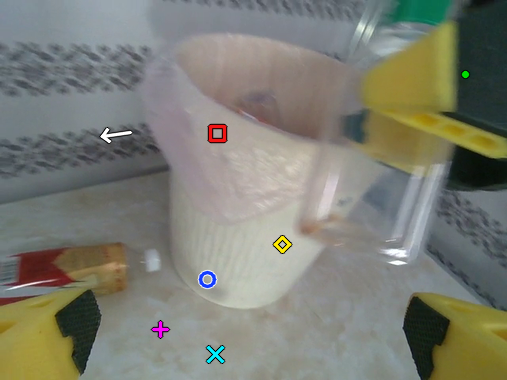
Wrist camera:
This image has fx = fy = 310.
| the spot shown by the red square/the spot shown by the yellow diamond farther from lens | spot shown by the yellow diamond |
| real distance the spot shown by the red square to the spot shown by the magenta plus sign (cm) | 28.7 |
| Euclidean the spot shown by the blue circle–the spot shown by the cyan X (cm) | 9.2 |
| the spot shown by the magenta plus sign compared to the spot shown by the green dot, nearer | spot shown by the green dot |
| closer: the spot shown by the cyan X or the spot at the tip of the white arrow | spot shown by the cyan X |
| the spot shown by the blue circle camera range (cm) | 40.9 |
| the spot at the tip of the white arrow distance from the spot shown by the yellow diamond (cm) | 37.0 |
